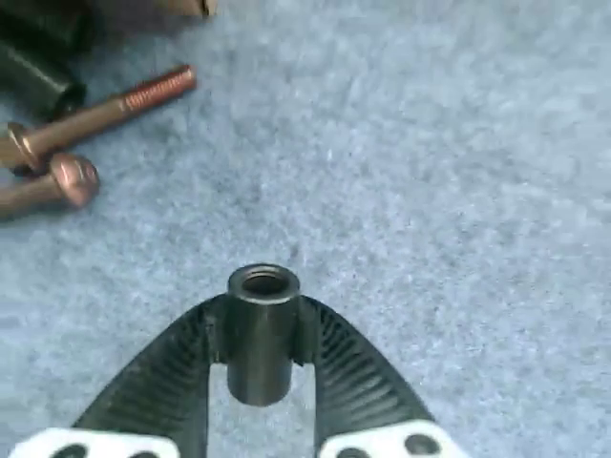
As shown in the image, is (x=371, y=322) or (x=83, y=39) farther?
(x=371, y=322)

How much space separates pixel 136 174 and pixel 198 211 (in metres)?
0.027

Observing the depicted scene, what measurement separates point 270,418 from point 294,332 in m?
0.083

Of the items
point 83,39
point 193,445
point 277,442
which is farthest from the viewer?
point 277,442

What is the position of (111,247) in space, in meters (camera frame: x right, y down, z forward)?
(-0.073, 0.010, 0.171)

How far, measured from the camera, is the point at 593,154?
0.625ft

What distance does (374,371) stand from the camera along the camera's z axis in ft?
0.309

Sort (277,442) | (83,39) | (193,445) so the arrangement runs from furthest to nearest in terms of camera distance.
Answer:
1. (277,442)
2. (83,39)
3. (193,445)

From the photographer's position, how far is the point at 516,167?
0.613 ft

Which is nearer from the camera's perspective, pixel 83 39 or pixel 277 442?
pixel 83 39

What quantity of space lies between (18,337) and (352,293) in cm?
13.2

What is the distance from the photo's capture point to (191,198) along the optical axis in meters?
0.173

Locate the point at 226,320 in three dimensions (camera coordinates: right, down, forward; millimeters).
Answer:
(-19, 26, 114)

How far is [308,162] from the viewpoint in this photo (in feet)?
0.581

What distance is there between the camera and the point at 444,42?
180mm

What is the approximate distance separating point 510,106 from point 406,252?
76mm

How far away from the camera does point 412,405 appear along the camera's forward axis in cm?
8.5

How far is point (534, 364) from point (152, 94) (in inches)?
7.66

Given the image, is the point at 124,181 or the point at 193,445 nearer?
the point at 193,445

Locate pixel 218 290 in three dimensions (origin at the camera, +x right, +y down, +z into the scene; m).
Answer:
(-0.032, 0.028, 0.176)

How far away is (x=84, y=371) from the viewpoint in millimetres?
171

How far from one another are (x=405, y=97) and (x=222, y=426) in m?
0.154

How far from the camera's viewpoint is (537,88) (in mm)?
186
